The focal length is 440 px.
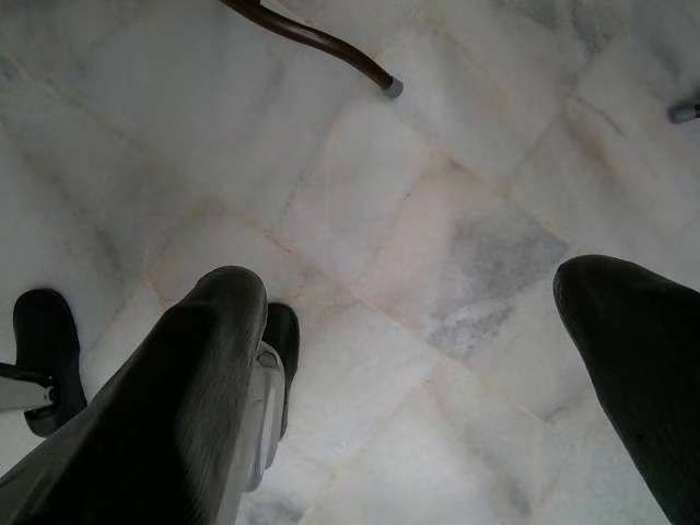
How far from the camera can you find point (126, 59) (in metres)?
0.62

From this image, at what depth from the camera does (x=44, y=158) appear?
60.6 centimetres

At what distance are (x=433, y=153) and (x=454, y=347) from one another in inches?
11.43

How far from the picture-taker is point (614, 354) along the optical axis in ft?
0.26

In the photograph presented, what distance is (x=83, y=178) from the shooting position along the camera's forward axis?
24.05 inches

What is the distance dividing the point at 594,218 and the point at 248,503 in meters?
0.67

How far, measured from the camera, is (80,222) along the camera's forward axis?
0.61 meters

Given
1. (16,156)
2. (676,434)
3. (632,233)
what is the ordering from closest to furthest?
1. (676,434)
2. (16,156)
3. (632,233)

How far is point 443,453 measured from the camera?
65.0cm

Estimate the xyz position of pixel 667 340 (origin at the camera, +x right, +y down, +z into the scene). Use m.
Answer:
(0.047, 0.012, 0.065)

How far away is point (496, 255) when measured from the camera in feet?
2.19

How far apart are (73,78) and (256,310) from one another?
0.69 metres

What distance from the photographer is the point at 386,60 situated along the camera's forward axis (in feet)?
2.16

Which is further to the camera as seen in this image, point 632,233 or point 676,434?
point 632,233

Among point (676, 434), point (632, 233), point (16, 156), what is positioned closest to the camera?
point (676, 434)

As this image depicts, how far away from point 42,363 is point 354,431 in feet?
1.40

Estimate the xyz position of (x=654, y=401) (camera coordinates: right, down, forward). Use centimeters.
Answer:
(4.8, 2.3, 6.9)

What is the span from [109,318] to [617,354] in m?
0.66

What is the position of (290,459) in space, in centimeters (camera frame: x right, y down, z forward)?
(-8.5, 28.8, 62.8)

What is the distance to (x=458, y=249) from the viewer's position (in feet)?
2.17

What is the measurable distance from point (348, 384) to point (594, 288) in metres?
0.58

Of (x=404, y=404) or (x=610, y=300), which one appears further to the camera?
(x=404, y=404)

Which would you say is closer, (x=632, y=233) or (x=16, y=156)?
(x=16, y=156)
